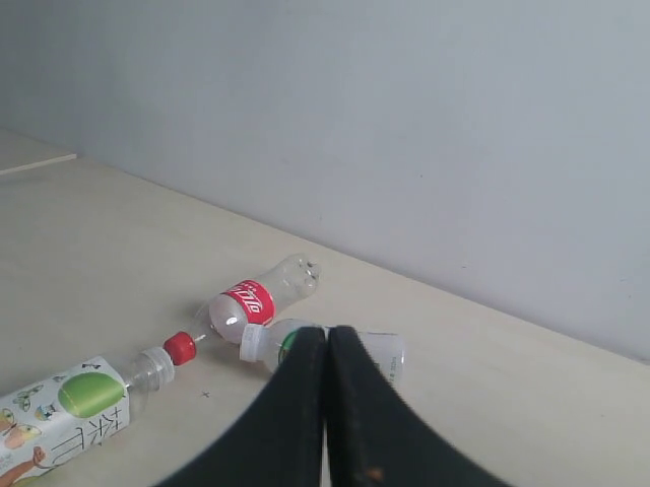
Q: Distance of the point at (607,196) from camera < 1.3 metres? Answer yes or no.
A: yes
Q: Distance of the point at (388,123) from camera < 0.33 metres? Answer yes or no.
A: no
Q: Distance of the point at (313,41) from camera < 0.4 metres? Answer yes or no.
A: no
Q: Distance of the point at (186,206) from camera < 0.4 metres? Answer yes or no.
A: no
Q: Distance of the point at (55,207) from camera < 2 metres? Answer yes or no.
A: yes
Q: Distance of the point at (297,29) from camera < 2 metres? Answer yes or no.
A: yes
